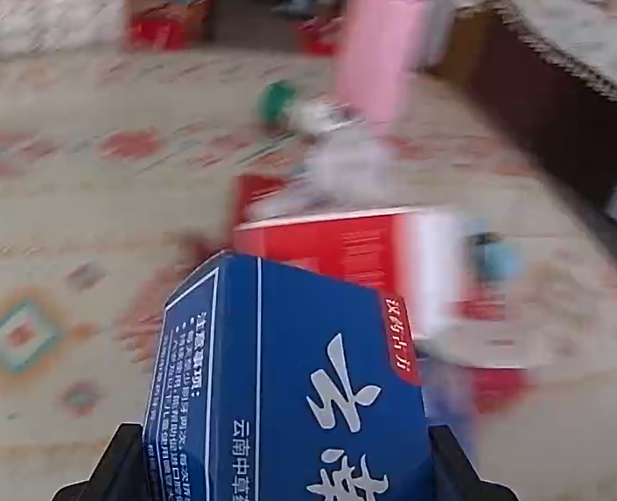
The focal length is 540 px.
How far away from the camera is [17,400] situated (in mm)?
237

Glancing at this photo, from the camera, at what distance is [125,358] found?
0.272 meters

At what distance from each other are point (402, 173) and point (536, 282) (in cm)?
15.7

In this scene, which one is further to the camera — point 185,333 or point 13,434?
point 13,434

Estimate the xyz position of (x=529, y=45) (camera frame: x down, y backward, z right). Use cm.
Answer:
(-62.4, -143.5, 66.0)

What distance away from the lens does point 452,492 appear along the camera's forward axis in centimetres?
9.4

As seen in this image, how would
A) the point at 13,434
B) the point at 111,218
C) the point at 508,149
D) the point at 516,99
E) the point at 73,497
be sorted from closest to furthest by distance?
the point at 73,497 → the point at 13,434 → the point at 111,218 → the point at 508,149 → the point at 516,99

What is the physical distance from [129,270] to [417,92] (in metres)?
0.466

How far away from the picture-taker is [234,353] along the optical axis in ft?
0.339

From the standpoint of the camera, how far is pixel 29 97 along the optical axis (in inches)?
19.51

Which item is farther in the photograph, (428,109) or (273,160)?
(428,109)

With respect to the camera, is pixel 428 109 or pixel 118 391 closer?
pixel 118 391

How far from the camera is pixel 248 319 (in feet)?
0.355

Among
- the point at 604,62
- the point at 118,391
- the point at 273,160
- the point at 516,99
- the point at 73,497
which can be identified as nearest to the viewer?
the point at 73,497

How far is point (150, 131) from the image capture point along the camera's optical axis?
1.522 ft

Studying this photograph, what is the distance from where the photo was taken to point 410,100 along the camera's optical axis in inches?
24.53

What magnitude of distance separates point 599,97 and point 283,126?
137.0 centimetres

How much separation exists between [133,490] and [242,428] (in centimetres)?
2.8

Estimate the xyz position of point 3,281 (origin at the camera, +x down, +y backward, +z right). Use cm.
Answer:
(1.6, -29.6, -18.9)

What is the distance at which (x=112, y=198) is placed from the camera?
1.242ft

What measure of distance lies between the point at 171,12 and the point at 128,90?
2159 millimetres

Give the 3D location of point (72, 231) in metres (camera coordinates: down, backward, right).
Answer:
(-0.015, -0.343, -0.161)

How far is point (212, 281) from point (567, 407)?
0.896 feet
